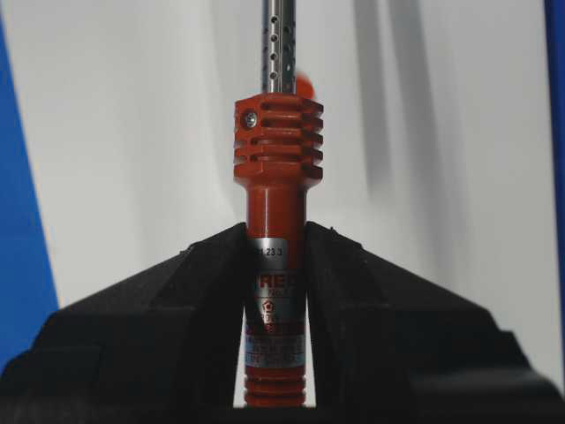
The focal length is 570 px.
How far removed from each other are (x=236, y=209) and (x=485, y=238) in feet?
0.36

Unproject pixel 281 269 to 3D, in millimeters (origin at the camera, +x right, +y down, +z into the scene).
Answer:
(1, 13, 146)

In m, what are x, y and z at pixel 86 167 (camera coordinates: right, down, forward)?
(-0.081, -0.022, 0.243)

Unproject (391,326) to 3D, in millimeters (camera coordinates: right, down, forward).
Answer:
(15, 14, 75)

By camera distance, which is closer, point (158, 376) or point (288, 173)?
point (158, 376)

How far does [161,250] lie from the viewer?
0.25m

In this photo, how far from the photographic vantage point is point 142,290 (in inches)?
3.59

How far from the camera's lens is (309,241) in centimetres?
14.2

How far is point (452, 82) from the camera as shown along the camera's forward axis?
23.9 cm

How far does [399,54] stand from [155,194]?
0.386 ft

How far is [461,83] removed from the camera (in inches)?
9.41

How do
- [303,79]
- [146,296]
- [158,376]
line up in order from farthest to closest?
[303,79]
[146,296]
[158,376]

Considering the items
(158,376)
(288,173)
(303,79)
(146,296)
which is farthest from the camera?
(303,79)

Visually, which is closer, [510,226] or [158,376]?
[158,376]

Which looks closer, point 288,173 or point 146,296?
point 146,296

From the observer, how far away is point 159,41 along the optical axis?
0.772 ft

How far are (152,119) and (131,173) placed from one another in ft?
0.08

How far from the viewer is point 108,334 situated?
0.241 ft

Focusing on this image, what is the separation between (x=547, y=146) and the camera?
243mm

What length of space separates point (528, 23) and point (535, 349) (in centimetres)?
14.1

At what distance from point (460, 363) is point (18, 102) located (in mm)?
225

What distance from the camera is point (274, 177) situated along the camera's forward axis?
0.474ft

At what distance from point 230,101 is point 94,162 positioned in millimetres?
63
